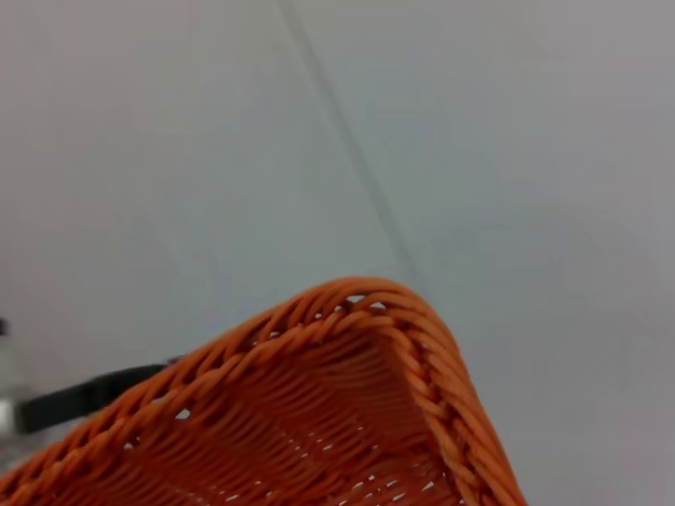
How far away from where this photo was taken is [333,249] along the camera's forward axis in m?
0.429

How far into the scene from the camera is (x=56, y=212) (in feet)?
1.836

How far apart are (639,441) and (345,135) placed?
24.6 cm

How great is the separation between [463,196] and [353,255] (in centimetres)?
8.4

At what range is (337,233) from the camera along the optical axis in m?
0.425

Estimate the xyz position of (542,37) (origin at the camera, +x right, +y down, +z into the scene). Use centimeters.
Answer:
(10.6, -11.2, 33.9)

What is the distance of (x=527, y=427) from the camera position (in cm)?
39.6

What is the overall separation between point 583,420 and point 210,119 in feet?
1.000

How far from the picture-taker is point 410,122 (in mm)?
377

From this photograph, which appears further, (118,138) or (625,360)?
(118,138)

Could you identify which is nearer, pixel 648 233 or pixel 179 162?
pixel 648 233

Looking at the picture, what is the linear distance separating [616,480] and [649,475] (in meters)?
0.019

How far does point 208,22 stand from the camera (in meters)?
0.430

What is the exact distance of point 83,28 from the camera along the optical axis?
0.487m

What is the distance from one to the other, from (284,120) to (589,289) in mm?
208

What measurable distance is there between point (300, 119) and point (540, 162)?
0.489 feet

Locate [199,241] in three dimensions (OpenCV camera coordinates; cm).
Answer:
(-10.2, -0.9, 48.4)

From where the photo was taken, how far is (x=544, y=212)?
1.187ft

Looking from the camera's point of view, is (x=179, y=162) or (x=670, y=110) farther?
(x=179, y=162)

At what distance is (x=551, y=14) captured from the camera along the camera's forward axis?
336 millimetres

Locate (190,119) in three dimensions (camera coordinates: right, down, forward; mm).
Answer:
(-101, -92, 453)
